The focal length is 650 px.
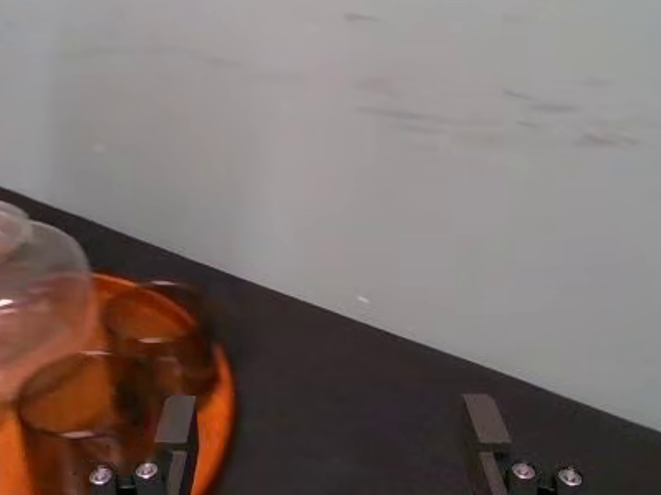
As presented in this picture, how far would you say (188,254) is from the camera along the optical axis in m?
0.591

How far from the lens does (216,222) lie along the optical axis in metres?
0.559

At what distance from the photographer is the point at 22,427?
11.83 inches

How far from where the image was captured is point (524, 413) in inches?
16.10

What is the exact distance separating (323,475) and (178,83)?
336 mm

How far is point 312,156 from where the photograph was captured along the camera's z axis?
0.482 metres

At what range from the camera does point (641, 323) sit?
1.293 feet

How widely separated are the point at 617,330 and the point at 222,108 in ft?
1.065

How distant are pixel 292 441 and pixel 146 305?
12.4 cm

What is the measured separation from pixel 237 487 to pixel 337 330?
16.6cm

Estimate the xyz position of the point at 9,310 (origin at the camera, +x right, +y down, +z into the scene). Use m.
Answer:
(-0.184, 0.036, 0.368)

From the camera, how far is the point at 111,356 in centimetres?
36.9

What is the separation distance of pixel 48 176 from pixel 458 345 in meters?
0.460

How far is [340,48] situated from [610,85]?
17.4 cm

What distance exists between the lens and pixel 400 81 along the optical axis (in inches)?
16.67

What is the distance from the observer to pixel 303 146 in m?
0.482

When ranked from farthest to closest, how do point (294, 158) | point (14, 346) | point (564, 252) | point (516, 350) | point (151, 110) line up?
point (151, 110) > point (294, 158) > point (516, 350) > point (564, 252) > point (14, 346)

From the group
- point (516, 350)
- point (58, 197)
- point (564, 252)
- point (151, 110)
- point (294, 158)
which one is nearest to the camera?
point (564, 252)

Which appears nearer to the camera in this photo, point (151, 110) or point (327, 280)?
point (327, 280)

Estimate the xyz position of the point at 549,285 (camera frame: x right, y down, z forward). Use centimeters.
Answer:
(13.7, 2.4, 41.7)

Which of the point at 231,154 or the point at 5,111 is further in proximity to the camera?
the point at 5,111

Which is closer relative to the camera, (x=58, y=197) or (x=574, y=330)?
(x=574, y=330)

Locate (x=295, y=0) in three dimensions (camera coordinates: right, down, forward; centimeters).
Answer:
(-2.4, -17.1, 44.5)
